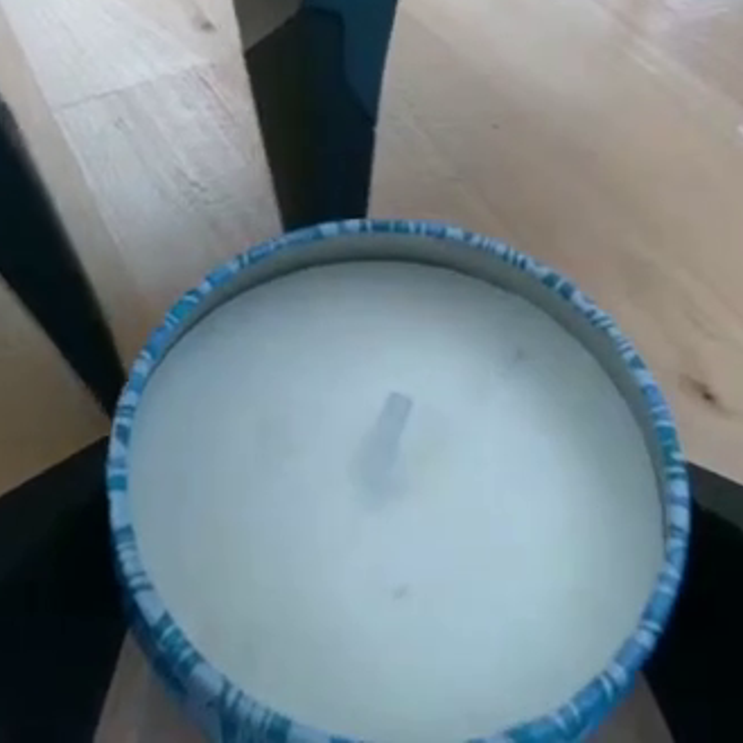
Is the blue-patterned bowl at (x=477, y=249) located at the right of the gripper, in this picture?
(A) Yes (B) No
(A)
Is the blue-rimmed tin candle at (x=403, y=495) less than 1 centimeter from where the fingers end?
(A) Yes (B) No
(B)
